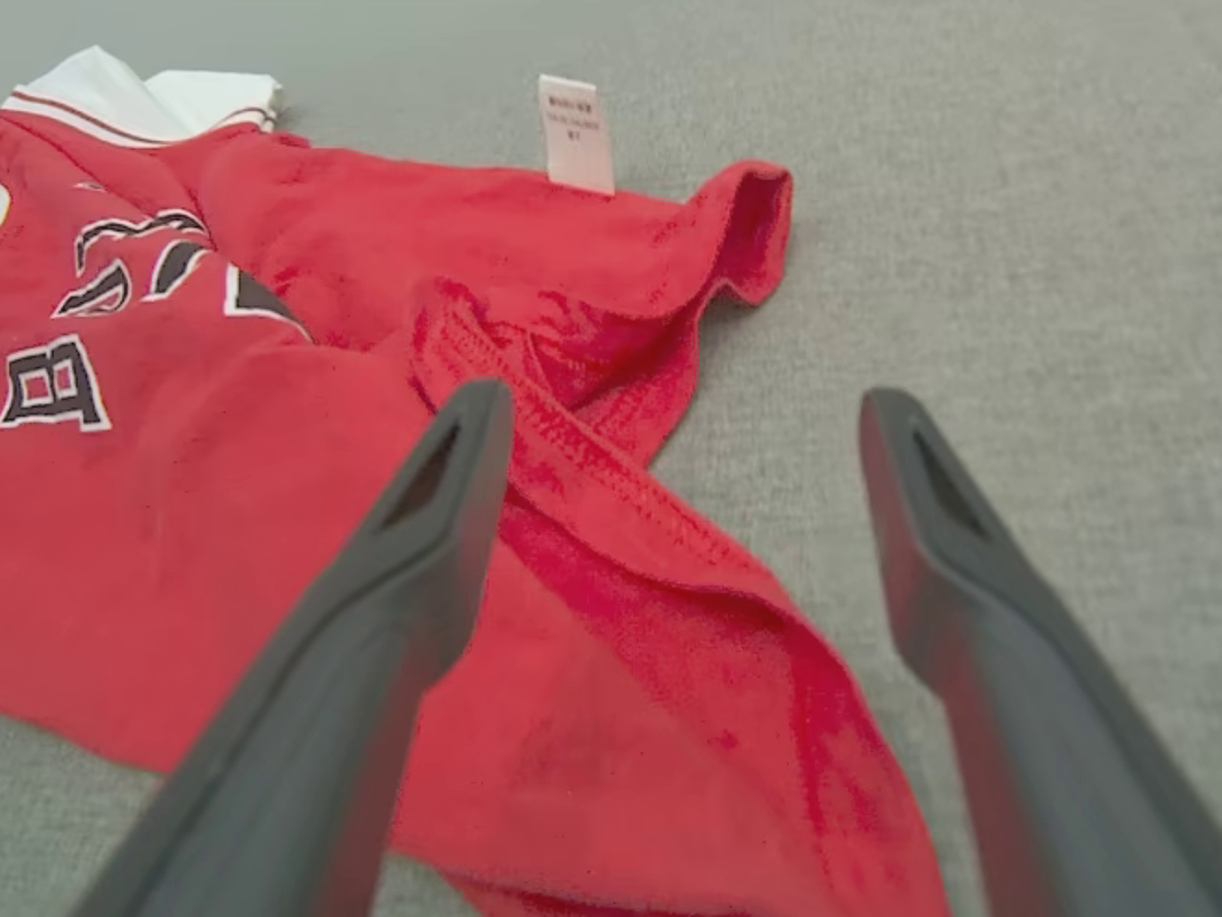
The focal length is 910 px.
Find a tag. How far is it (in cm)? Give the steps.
Pixel: (563, 97)
Edge pixels: (568, 80), (584, 188)
Span in pixels = sqrt((584 - 568)^2 + (188 - 80)^2) = 109 px
Physical span ≈ 2.9 cm
Depth = focal length * physical span / span in pixels = 910 * 2.9 / 109 = 24.2 cm
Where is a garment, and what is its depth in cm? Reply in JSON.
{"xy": [45, 486], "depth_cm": 22.8}
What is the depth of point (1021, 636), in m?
0.074
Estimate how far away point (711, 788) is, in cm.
13.3
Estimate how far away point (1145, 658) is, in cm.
13.7
